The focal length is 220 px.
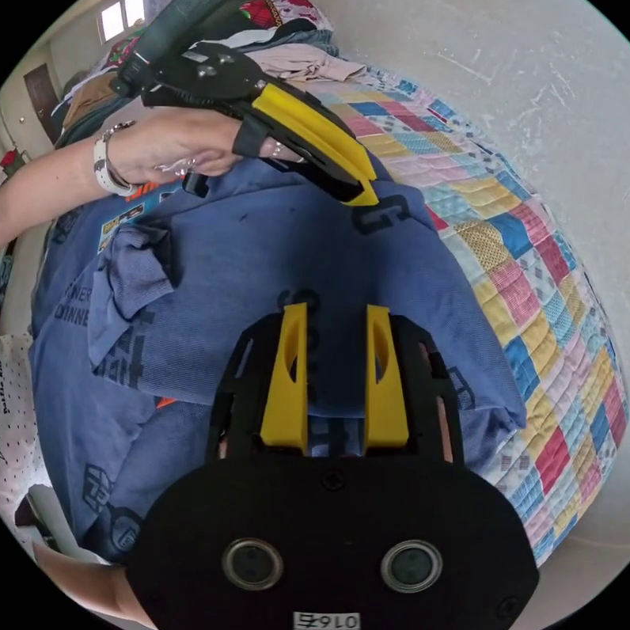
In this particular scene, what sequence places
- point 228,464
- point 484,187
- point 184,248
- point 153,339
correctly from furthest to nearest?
point 484,187 > point 184,248 > point 153,339 > point 228,464

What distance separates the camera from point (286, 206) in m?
0.21

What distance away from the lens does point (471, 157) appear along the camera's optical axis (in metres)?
0.29

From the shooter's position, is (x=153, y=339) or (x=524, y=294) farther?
(x=524, y=294)

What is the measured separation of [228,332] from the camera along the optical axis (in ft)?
0.57

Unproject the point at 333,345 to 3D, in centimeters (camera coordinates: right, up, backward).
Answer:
(1.4, -2.4, -17.1)

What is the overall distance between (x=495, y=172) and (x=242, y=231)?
1.499ft

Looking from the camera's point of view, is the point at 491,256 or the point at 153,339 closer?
the point at 153,339

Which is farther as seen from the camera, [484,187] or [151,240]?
[484,187]

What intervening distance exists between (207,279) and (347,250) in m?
0.13

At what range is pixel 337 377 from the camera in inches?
6.51

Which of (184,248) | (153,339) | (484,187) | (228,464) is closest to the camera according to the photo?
(228,464)

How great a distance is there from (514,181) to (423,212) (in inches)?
12.41

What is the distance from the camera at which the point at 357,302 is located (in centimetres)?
17.8

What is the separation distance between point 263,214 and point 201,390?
0.17m

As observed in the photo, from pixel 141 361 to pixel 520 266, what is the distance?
0.45 metres

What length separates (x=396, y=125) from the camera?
12.48 inches

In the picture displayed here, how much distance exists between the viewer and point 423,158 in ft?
0.92

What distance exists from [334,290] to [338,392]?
8.2cm

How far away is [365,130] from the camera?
30.6 cm

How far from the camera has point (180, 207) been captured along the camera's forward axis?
0.22m

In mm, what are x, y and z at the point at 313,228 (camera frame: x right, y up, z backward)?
(-3, 81, -199)

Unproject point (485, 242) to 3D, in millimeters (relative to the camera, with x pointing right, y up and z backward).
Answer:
(219, 93, -224)
